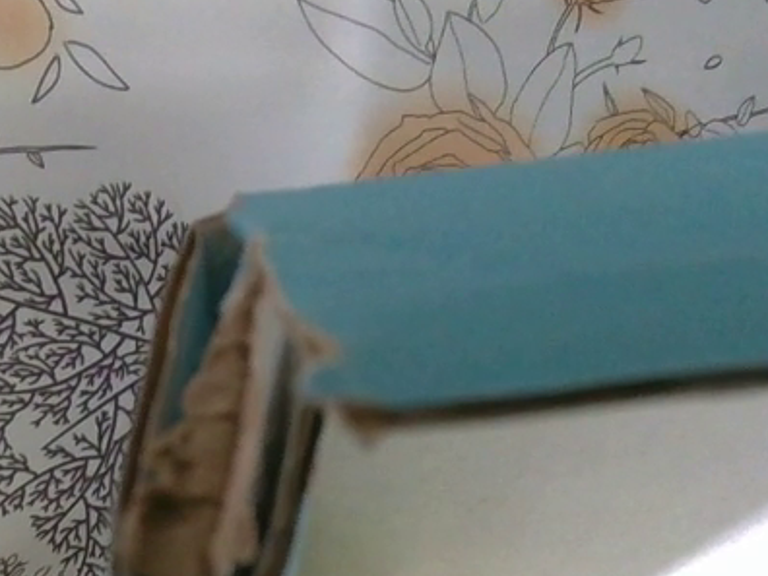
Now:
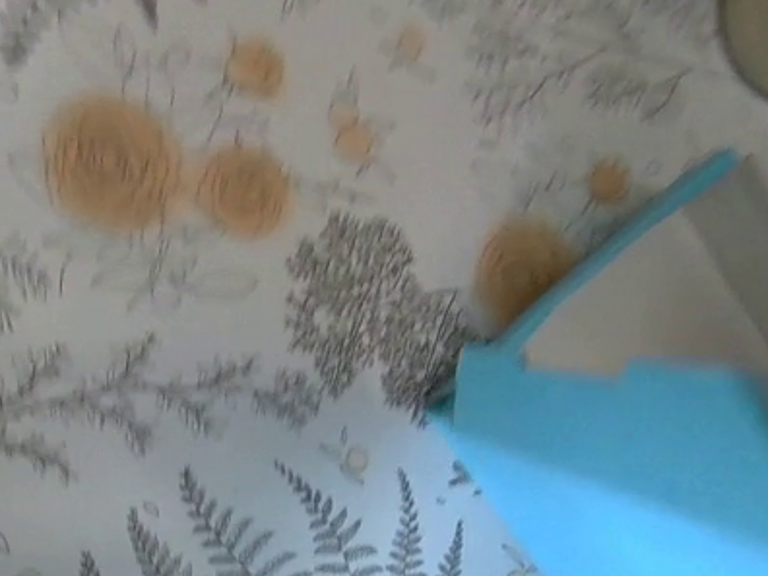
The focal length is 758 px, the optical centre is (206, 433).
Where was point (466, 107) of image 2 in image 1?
out of view
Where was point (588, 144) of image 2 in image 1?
out of view
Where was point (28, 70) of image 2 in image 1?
out of view
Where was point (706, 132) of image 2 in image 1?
out of view
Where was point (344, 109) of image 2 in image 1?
out of view
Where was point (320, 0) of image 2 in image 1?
out of view
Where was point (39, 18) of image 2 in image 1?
out of view
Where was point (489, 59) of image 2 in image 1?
out of view
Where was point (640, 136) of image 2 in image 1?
out of view
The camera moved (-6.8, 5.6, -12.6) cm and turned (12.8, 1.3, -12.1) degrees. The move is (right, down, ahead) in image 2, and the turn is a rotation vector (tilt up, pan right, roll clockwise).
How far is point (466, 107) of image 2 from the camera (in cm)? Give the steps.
Same point in image 1: out of view, so can't triangulate
Depth ≈ 25.8 cm
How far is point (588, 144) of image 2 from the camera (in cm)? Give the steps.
Same point in image 1: out of view, so can't triangulate
Depth ≈ 27.3 cm
